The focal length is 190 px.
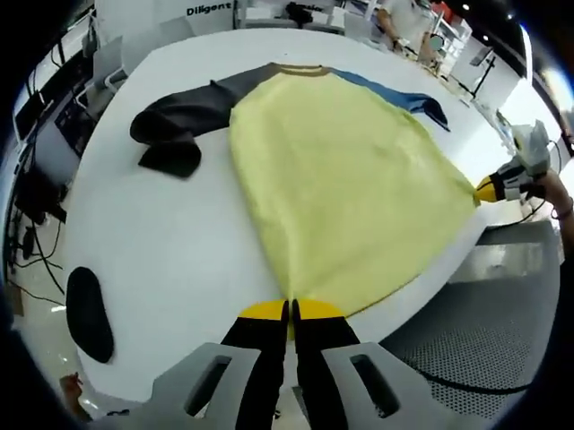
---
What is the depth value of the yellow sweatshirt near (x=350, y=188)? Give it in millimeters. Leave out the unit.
187

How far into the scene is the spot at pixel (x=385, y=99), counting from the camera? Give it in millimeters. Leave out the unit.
315

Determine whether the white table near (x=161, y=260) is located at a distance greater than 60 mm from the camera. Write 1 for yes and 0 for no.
1

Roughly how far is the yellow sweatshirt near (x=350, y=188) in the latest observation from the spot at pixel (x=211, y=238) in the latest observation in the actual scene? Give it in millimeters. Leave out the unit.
142

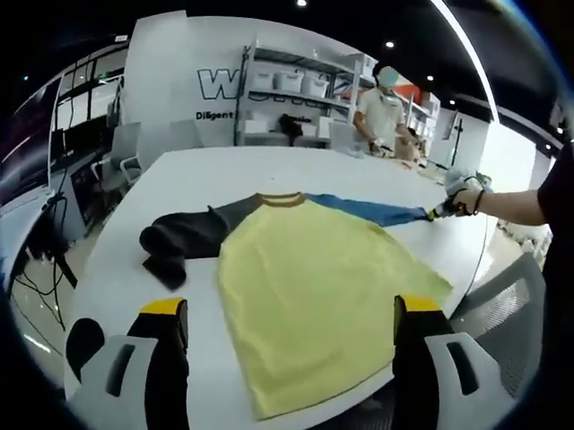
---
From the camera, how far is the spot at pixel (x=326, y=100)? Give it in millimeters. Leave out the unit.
2118

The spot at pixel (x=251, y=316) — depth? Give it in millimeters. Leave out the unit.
202

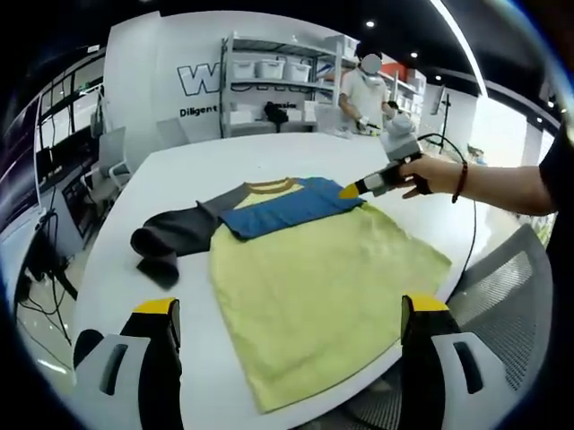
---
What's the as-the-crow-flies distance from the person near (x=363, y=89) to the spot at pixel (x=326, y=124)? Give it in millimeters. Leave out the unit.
798

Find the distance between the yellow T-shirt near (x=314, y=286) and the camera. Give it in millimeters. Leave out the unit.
234

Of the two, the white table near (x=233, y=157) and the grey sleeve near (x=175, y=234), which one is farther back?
white table

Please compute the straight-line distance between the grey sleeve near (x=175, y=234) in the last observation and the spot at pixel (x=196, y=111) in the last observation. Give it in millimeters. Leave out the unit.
2530

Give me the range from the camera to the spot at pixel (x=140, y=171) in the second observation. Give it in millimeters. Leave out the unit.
1444

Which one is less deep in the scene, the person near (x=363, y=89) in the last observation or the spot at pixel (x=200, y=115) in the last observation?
person near (x=363, y=89) in the last observation

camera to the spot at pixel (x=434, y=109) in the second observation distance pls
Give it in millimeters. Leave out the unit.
3164

